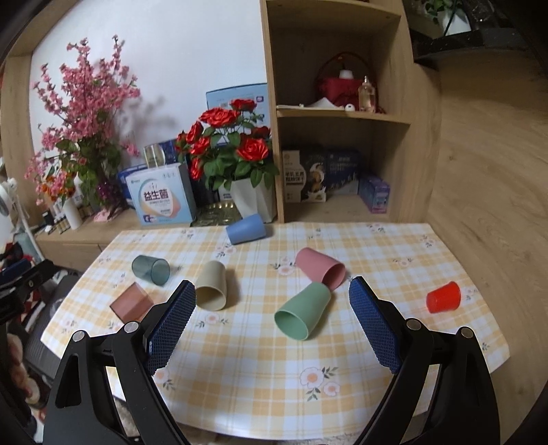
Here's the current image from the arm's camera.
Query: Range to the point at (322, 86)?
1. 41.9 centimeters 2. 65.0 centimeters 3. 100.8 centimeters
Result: 2.
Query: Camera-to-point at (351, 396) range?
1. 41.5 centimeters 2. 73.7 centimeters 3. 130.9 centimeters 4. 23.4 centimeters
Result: 4.
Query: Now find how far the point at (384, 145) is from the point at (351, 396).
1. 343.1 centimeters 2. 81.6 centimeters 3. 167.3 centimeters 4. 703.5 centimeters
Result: 2.
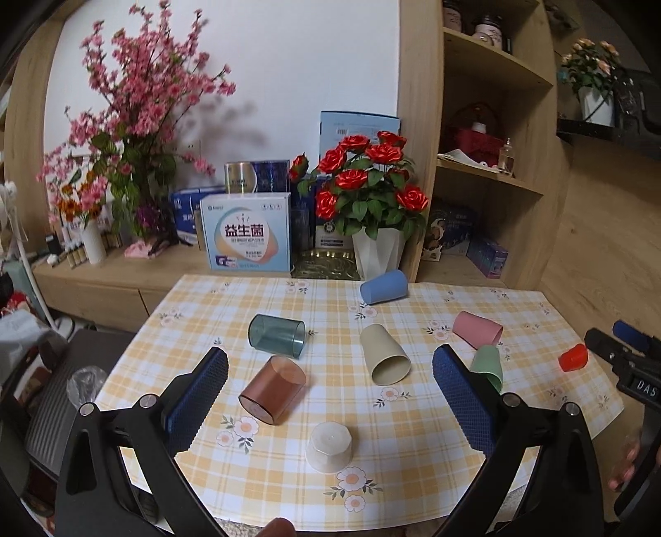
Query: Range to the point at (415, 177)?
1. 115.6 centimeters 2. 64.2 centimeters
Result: 2.
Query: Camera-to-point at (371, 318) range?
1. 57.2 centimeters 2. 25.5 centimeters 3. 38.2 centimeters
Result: 1.
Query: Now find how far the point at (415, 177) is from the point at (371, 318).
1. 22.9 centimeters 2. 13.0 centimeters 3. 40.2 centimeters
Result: 3.
